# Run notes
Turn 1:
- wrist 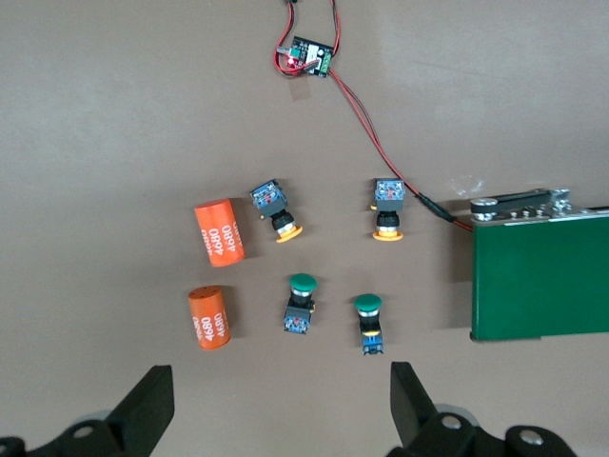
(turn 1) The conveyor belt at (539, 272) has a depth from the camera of 43 cm.
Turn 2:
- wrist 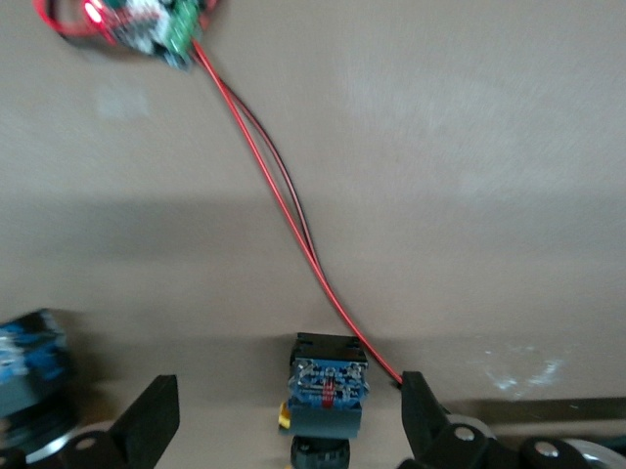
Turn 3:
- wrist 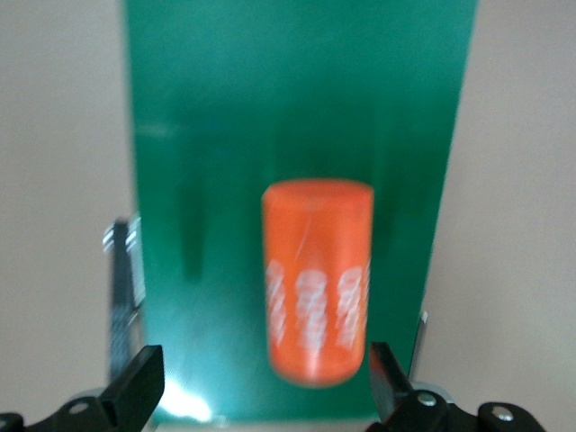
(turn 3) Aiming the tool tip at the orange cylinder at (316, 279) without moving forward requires 2 cm right and 4 cm up.
